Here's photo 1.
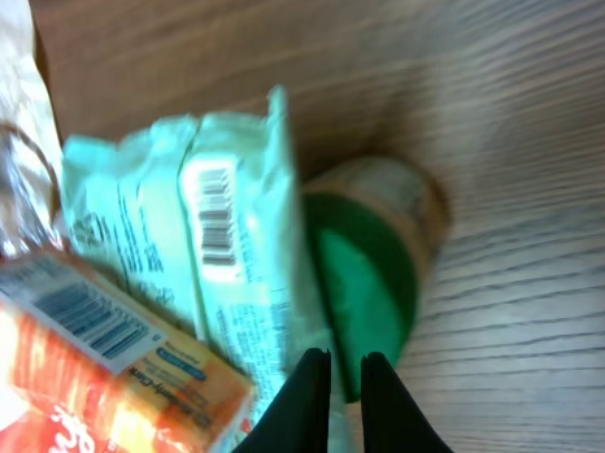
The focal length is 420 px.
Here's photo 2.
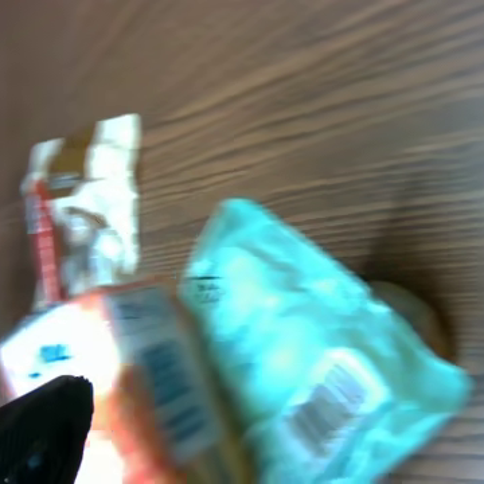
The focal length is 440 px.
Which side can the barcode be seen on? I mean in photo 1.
left
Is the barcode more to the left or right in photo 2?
right
